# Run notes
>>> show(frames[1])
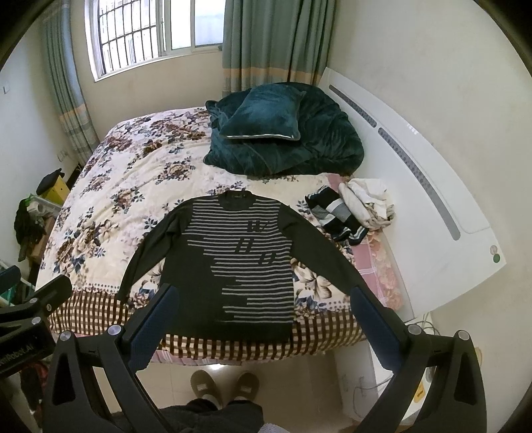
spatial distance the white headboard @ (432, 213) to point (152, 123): 1857 millimeters
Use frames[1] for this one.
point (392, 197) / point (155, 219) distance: 1102 millimeters
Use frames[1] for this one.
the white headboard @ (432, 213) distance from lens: 626 millimeters
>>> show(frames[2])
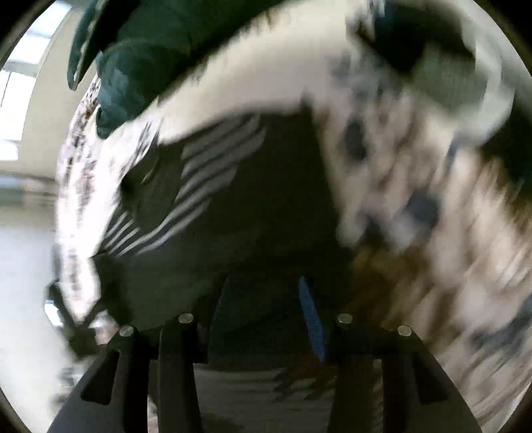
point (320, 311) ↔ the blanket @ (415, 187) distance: 119 millimeters
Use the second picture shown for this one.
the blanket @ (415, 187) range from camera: 124 millimeters
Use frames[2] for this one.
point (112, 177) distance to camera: 363 millimeters
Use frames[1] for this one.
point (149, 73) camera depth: 1223 millimeters
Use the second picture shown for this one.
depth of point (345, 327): 73 millimeters
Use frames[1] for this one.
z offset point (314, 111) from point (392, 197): 224 millimeters
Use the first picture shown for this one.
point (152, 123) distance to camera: 1278 millimeters
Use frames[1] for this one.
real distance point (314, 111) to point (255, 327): 1153 millimeters
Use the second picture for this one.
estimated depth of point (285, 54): 185 millimeters
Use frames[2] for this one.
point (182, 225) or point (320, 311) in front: Point (320, 311)
